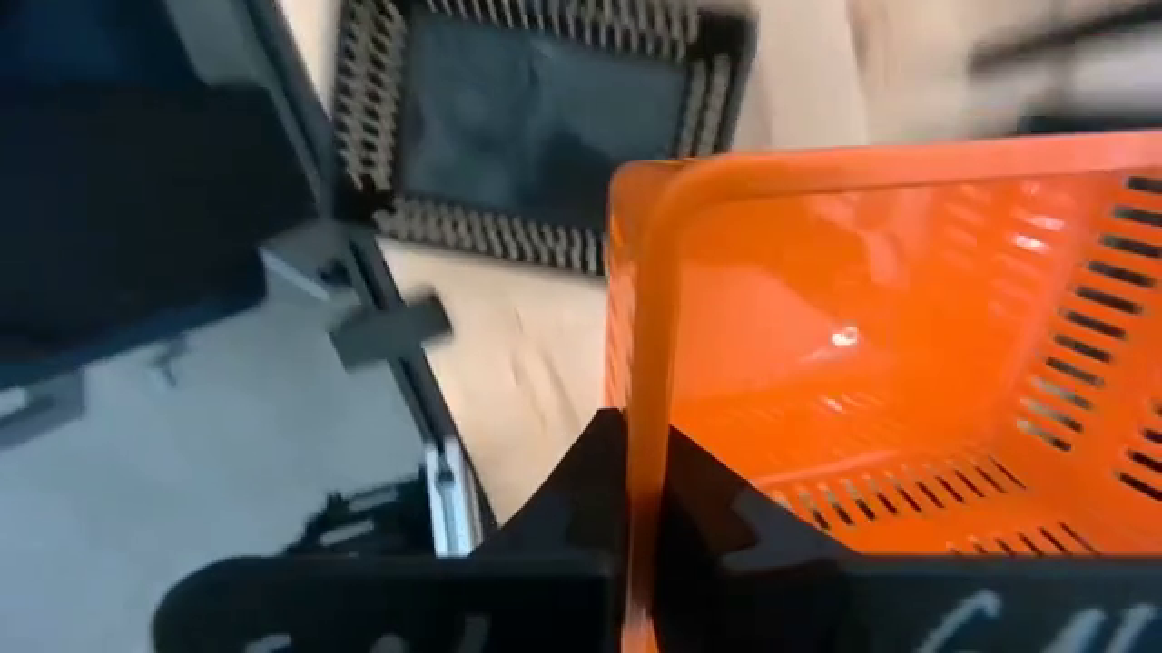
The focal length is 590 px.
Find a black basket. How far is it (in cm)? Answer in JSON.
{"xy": [505, 97], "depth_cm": 27.2}
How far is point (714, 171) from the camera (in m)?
0.067
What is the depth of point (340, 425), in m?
1.169
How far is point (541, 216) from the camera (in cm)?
28.7
